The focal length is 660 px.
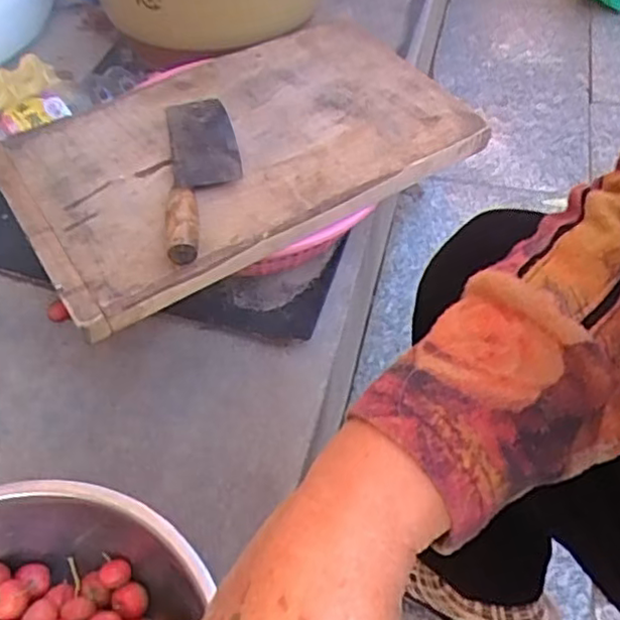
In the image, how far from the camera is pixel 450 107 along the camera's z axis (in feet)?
2.303

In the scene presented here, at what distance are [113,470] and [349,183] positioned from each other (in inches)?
13.40

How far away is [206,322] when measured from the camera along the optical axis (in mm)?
690

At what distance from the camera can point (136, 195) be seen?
61.6 centimetres

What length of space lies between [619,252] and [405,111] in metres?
0.458

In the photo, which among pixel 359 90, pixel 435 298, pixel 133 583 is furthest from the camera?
pixel 359 90

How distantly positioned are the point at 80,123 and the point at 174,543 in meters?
0.444

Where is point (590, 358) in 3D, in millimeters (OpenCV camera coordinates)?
(111, 19, 264)

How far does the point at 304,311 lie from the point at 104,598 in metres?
0.322

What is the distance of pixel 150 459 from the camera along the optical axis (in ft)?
1.980

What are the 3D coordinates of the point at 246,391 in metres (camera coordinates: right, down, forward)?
(-0.063, 0.080, 0.656)

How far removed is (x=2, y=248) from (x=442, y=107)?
0.508 metres

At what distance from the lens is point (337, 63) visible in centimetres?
74.4

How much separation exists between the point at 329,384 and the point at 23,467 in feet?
0.962

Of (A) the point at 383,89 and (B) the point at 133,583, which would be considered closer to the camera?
(B) the point at 133,583

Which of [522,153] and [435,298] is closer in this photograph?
[435,298]

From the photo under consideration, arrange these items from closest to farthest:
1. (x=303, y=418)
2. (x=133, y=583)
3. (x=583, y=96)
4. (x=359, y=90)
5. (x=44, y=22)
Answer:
(x=133, y=583), (x=303, y=418), (x=359, y=90), (x=44, y=22), (x=583, y=96)

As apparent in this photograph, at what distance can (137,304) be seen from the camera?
1.810ft

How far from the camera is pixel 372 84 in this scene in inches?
28.71

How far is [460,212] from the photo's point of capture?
3.600 feet

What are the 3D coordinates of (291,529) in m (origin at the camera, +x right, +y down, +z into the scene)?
(-0.006, 0.078, 0.236)

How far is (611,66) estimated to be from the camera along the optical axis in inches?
53.34

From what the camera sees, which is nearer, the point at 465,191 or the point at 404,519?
the point at 404,519
